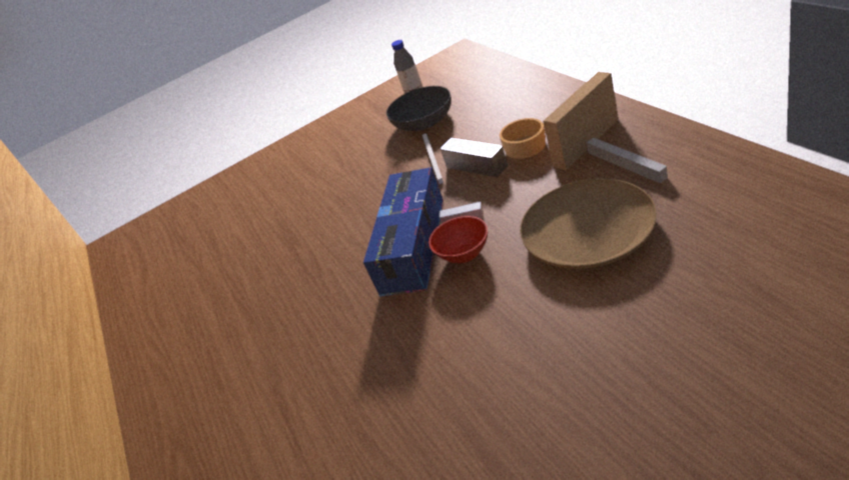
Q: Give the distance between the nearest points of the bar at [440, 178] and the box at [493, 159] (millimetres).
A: 16
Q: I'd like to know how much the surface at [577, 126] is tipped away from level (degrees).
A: 90
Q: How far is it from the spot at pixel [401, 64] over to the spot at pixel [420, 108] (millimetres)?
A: 112
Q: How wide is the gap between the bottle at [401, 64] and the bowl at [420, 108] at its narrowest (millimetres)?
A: 20
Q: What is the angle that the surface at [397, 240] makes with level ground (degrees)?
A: 0
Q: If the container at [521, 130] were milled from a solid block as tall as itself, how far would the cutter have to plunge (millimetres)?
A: 38
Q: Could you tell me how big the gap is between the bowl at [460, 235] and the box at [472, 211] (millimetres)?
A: 42
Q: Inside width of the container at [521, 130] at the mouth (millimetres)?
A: 79
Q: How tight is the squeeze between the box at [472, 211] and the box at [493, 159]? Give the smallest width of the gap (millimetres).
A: 102
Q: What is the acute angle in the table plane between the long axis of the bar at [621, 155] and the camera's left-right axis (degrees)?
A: 57
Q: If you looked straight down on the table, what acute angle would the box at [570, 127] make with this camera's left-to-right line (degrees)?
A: 45
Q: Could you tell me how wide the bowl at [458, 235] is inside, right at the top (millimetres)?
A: 98
